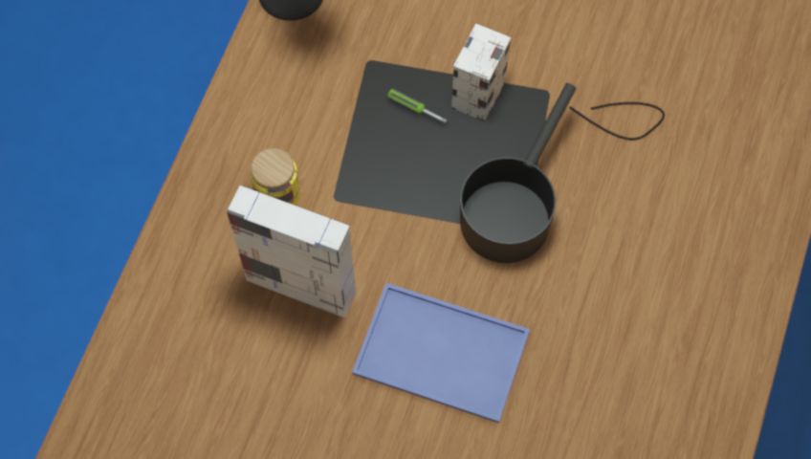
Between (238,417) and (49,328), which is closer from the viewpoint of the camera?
(238,417)

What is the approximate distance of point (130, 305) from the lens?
8.235ft

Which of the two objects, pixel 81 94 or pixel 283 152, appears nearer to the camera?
pixel 283 152

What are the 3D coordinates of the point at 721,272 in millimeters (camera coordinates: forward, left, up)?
(2530, -570, -77)

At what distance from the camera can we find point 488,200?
8.482 feet

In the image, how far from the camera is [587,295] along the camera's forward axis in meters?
2.514

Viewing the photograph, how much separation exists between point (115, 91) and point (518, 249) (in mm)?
1610

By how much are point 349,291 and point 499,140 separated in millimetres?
435

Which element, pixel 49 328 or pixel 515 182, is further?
pixel 49 328

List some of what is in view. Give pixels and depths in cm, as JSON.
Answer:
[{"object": "screwdriver", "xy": [411, 104], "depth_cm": 264.8}, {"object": "box", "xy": [480, 72], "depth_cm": 251.7}]

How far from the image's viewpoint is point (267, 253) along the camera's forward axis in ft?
7.734

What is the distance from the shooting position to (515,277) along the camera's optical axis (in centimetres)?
252.8

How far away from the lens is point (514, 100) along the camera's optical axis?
267.4 cm

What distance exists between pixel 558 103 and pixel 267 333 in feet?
2.186

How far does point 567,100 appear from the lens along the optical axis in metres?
2.541

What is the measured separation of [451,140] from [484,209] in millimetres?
158

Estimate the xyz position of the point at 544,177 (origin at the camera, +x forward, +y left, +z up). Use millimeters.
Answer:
(2508, -249, 93)

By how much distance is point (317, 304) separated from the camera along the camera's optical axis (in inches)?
98.12
